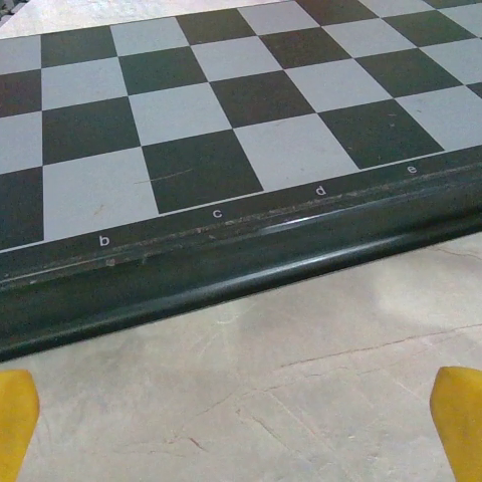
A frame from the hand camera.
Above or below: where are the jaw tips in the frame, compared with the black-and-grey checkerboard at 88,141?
below
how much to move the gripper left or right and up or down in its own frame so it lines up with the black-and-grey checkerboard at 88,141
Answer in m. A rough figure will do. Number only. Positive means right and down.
[-0.06, -0.04]
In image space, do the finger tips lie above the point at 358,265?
no
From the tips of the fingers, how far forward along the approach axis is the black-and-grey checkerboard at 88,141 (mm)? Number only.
105
